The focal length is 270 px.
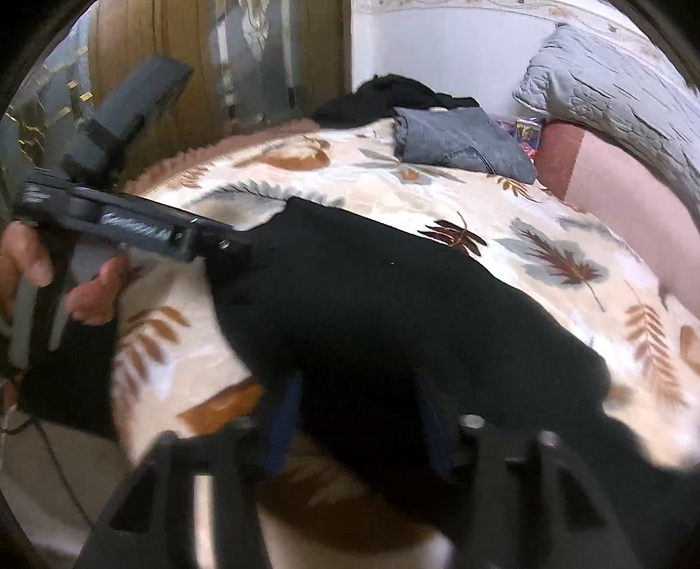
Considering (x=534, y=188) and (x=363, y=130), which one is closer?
(x=534, y=188)

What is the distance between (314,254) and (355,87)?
1.16 m

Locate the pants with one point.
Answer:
(393, 306)

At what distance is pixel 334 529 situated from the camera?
96mm

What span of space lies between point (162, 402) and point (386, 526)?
0.506 feet

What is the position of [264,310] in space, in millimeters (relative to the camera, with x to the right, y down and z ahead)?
(-57, 6, 162)

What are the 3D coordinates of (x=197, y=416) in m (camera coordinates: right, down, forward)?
(-0.096, 0.069, 0.132)

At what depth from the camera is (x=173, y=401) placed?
0.14m

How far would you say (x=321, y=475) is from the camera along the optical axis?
0.379 feet

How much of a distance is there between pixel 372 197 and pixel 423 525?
300 mm

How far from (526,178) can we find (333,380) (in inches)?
18.30

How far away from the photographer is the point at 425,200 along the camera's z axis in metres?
0.29

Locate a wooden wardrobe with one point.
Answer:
[186,33]

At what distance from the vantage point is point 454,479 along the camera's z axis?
0.214ft

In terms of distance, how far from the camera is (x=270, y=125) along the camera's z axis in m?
0.85

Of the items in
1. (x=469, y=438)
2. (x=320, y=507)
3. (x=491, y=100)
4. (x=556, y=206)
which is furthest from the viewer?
(x=491, y=100)

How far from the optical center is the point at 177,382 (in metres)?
0.15

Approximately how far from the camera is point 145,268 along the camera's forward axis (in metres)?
0.22

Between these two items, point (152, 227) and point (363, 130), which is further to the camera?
point (363, 130)
